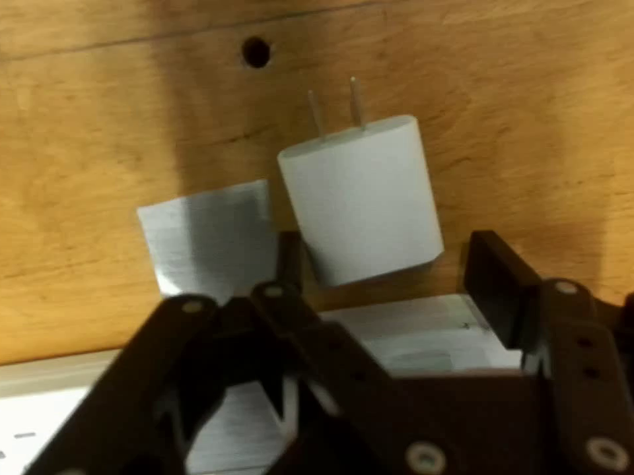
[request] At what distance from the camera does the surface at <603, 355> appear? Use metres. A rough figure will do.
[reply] 0.09 metres
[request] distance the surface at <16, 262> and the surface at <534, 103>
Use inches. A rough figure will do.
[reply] 8 inches
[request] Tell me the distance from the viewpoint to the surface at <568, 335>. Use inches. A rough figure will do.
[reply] 4 inches
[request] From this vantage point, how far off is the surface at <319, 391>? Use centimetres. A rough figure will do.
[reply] 8 centimetres
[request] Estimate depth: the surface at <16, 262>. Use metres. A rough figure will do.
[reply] 0.18 metres
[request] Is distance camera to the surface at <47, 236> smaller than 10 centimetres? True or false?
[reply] false
